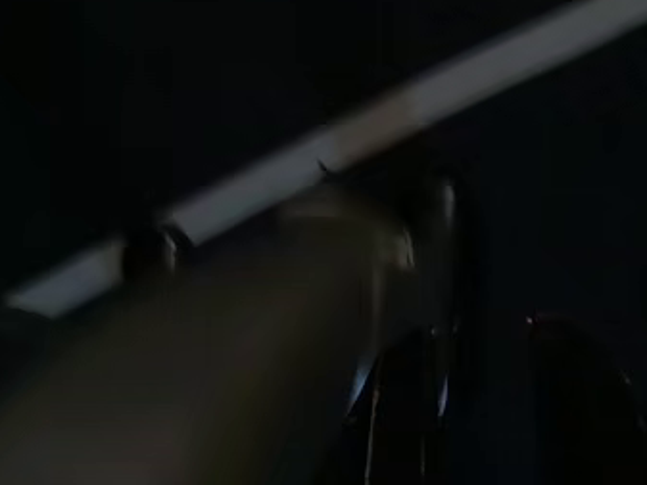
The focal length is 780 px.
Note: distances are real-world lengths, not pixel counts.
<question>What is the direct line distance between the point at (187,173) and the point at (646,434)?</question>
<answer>58.4 cm</answer>
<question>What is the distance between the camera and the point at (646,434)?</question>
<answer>7.9 cm</answer>
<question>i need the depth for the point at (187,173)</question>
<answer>64.1 cm</answer>
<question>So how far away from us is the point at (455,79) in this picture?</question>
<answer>59.8 cm</answer>
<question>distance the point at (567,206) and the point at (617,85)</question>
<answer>10.2 cm</answer>
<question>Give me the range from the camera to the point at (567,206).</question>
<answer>59.4 cm</answer>
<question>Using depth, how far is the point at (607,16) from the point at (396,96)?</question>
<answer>17.5 cm</answer>
